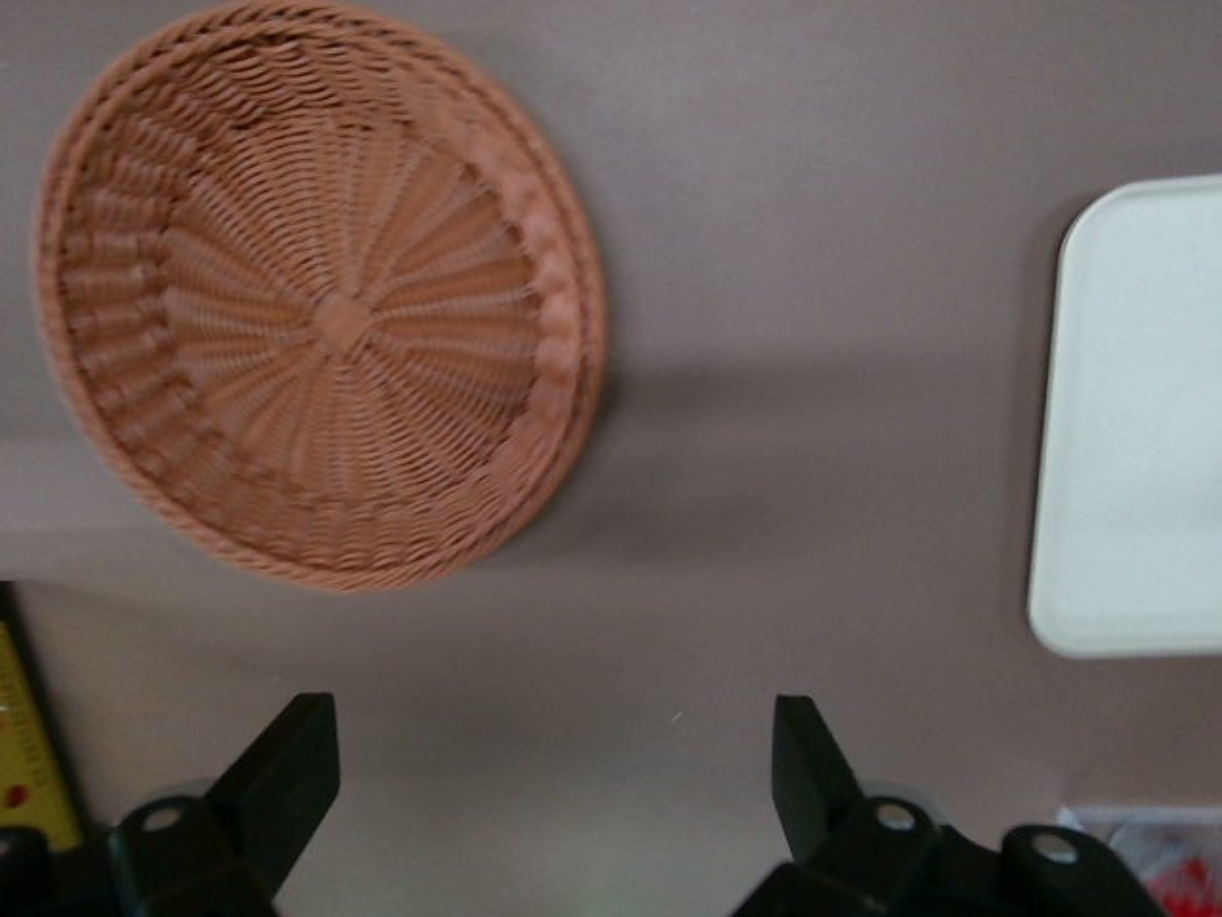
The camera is 16.5 inches above the table.
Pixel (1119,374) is 0.0 inches above the table.
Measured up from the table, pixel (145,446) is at 1.8 inches.
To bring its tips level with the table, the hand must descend 11.0 inches.
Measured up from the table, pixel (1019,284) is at 0.0 inches.
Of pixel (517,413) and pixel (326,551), pixel (326,551) is higher.
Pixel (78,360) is 2.1 inches above the table.
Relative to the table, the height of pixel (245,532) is 1.9 inches.
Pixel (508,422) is 0.6 inches above the table.
